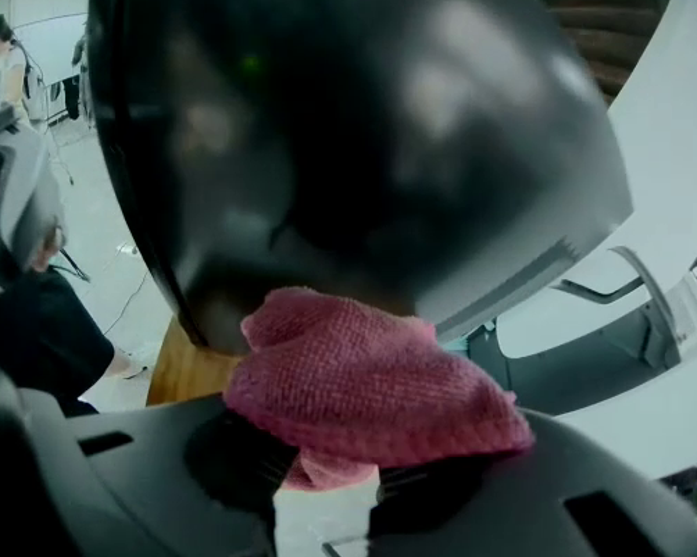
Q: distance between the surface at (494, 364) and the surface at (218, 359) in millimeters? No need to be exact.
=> 1340 mm
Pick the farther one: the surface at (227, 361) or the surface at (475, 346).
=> the surface at (475, 346)
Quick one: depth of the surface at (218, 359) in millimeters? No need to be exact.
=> 365 mm
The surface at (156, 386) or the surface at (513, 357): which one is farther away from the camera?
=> the surface at (513, 357)
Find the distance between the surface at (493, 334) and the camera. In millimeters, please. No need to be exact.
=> 1155 mm
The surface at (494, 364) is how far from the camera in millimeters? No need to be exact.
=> 1039 mm
